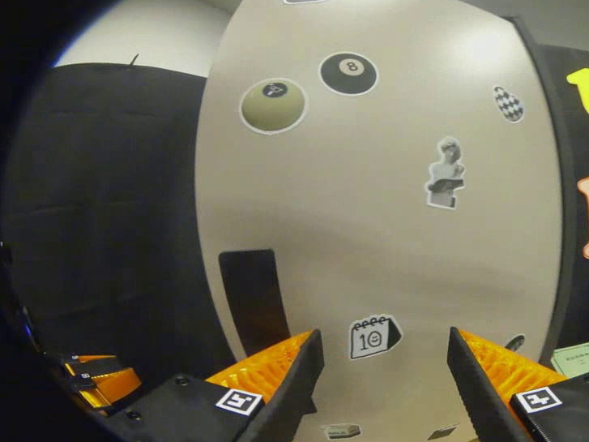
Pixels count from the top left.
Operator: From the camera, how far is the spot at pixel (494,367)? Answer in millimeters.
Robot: Estimated at 70 millimeters.
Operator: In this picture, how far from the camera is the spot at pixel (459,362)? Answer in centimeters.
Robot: Roughly 9.3 centimeters from the viewpoint.
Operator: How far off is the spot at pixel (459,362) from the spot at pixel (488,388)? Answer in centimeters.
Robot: I'd say 3.8 centimeters.
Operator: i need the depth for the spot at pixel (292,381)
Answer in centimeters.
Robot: Looks like 9.5 centimeters.
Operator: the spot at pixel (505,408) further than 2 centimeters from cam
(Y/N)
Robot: Y
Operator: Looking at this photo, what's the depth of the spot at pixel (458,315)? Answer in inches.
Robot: Around 7.4 inches.
